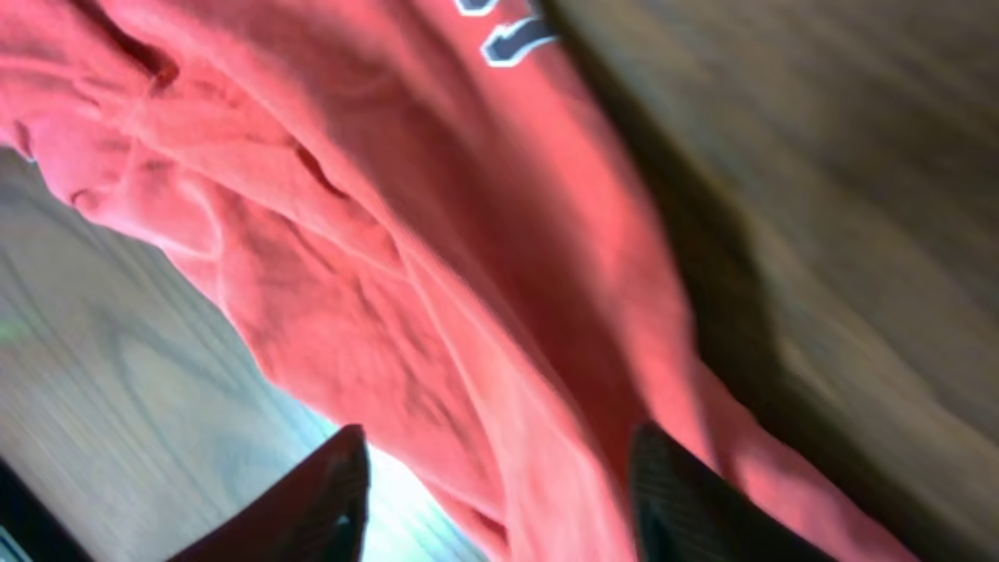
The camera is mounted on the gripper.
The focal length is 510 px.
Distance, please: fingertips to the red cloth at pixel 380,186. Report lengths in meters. 0.099 m from the fingertips.
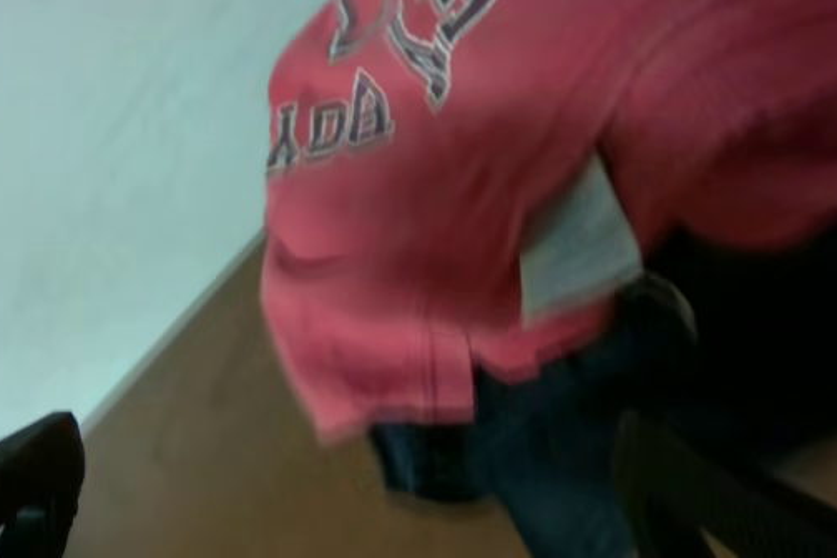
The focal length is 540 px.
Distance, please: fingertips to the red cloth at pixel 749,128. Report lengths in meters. 0.126 m from the fingertips.
